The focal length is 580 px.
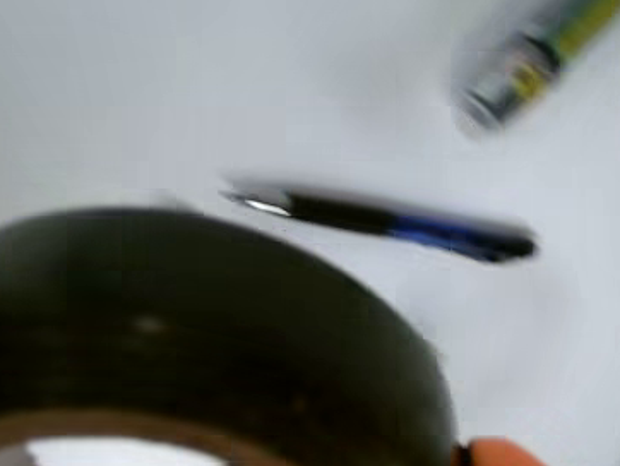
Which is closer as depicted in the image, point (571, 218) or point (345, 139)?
point (345, 139)

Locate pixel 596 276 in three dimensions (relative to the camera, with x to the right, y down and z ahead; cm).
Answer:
(14.3, 2.0, 27.3)

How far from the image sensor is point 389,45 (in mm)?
196

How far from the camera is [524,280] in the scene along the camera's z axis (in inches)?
10.11

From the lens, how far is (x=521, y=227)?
24.4 cm

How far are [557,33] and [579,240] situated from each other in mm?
107

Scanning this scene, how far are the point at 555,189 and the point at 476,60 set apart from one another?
7.1 centimetres

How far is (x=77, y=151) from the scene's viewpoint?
0.589 ft

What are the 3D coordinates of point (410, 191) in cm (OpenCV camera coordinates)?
(3.7, -1.6, 21.9)

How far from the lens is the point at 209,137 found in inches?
7.45

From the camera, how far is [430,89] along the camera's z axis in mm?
206

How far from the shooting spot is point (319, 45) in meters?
0.189

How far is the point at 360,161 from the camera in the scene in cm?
20.8

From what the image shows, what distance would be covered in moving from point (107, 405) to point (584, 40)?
0.622 feet

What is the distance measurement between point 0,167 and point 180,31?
0.060 m

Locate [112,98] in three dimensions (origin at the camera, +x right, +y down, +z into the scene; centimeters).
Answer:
(-5.2, -3.5, 17.7)

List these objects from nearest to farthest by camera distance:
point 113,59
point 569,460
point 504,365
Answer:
point 113,59
point 504,365
point 569,460

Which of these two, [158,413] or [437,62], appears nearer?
[158,413]

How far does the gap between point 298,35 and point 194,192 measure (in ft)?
0.187

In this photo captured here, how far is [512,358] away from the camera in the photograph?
0.902 feet

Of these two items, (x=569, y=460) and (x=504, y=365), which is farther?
(x=569, y=460)

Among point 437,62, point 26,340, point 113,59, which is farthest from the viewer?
point 437,62

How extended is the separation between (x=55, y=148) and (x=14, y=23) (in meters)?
0.031
